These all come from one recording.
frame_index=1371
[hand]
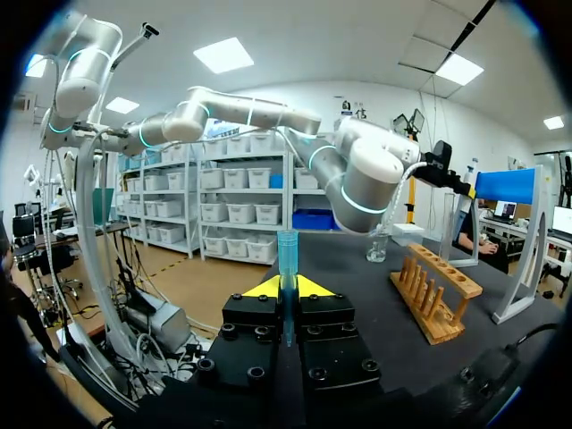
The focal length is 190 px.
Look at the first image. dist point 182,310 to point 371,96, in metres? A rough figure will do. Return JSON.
{"result_m": 3.2}
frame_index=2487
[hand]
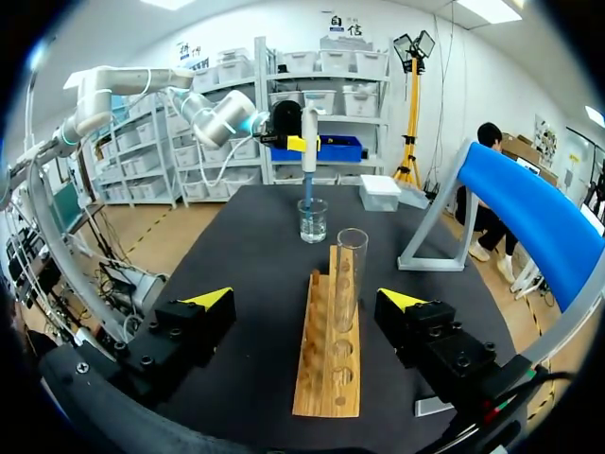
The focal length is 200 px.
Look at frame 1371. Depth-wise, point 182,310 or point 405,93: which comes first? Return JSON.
{"result": "point 182,310"}
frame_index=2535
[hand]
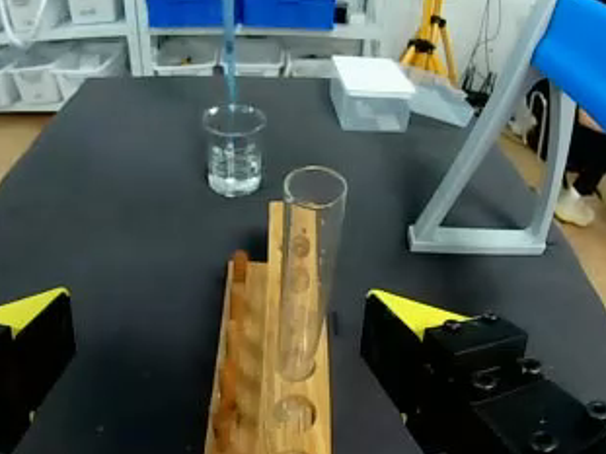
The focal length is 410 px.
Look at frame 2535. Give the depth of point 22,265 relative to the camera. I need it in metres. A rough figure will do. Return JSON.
{"result_m": 0.3}
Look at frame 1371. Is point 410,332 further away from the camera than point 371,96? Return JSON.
{"result": false}
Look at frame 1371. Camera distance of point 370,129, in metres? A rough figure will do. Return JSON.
{"result_m": 0.3}
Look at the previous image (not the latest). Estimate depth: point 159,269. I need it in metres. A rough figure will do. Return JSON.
{"result_m": 1.3}
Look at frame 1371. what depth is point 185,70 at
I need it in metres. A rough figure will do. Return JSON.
{"result_m": 1.8}
